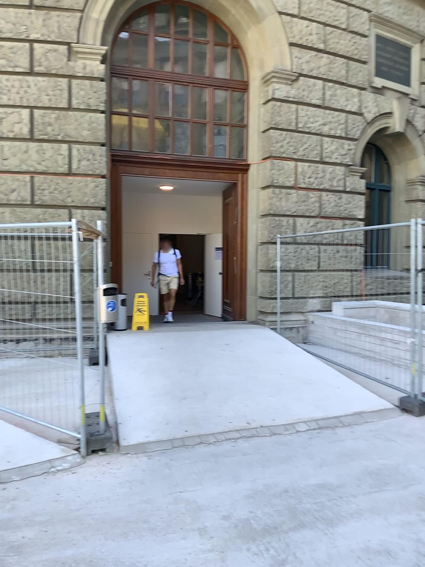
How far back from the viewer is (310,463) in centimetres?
374

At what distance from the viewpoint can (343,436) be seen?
14.1ft

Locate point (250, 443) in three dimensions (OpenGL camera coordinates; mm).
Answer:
(343, -1474, -4191)

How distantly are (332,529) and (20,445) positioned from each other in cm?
263

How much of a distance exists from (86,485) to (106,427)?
0.72m

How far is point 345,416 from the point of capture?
4711mm

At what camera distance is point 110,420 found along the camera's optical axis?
14.9 ft

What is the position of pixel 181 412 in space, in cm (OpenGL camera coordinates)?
(-30, -135, -473)

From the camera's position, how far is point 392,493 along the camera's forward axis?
3.22m

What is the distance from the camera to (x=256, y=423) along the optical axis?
4500mm

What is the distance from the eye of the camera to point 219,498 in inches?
126

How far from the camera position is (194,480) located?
347 centimetres

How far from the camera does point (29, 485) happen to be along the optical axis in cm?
343

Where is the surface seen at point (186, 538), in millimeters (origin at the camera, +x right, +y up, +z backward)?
(-152, -1541, -2783)
